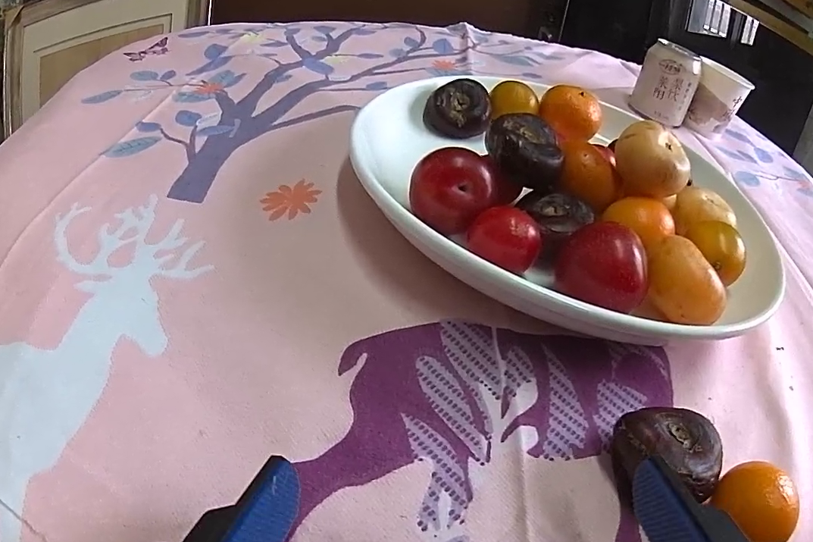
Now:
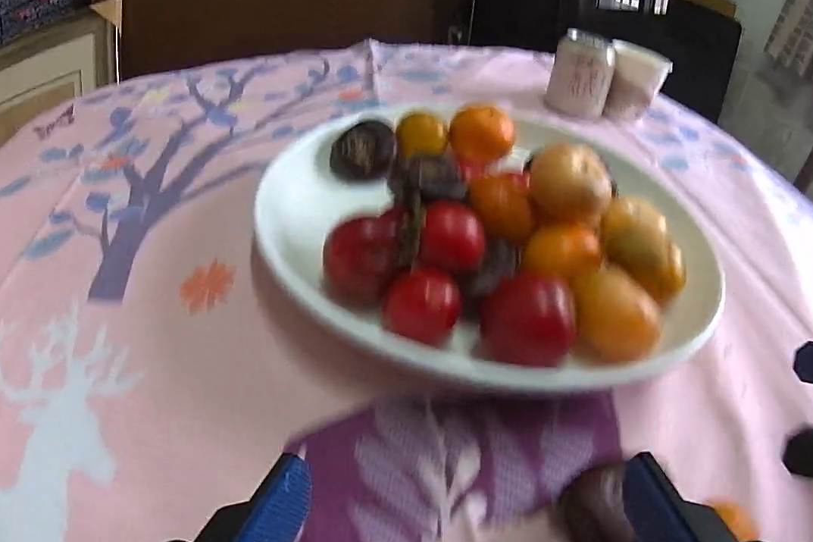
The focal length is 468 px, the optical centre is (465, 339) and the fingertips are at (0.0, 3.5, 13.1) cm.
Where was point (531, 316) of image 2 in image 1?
[607, 261]
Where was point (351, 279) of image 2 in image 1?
[437, 207]
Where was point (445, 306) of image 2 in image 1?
[527, 241]
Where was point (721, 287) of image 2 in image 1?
[781, 286]
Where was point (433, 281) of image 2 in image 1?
[517, 219]
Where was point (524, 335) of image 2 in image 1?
[598, 279]
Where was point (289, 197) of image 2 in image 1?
[383, 133]
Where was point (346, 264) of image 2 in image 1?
[433, 194]
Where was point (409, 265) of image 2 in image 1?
[492, 206]
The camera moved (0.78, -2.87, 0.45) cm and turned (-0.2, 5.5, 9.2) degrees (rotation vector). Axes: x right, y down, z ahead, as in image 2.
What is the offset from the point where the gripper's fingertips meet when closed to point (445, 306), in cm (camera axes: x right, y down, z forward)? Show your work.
Same point in image 1: (527, 241)
Lens distortion: small
With the camera's turn undone = (527, 241) rotated by (0.2, -5.5, -9.2) degrees = (465, 235)
Parallax in y = 235 - 306 = -71 px
Pixels from centre = 235 - 339 = -104 px
Depth = (focal length · move down - pixels from centre · move ahead) / parallax = (468 · (-2.87) - (-104) · 0.45) / (-71) = (-1343.16 - (-46.8)) / (-71) = -1296.36 / (-71) = 18.3 cm
Right of the camera = (x - centre x) · depth / focal length = (445 - 465) · 18.3 / 468 = -0.8 cm
Down from the camera = (y - centre y) · depth / focal length = (306 - 339) · 18.3 / 468 = -1.3 cm
Offset = (right, down, depth) - fingertips = (-0.8, -1.3, 18.3) - (0.0, 3.5, 13.1) = (-0.8, -4.8, 5.2) cm
Is that point where the fingertips would close? no
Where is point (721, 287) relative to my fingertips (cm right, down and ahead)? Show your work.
Same point in image 1: (781, 286)
Lens distortion: too large to triangulate
Depth by eye ≈ 21.5 cm
Right of the camera ≈ 13.3 cm
Down from the camera ≈ -2.7 cm
Offset = (right, down, depth) - fingertips = (13.3, -2.7, 21.5) - (0.0, 3.5, 13.1) = (13.3, -6.2, 8.4) cm
Is that point where the fingertips would close? no
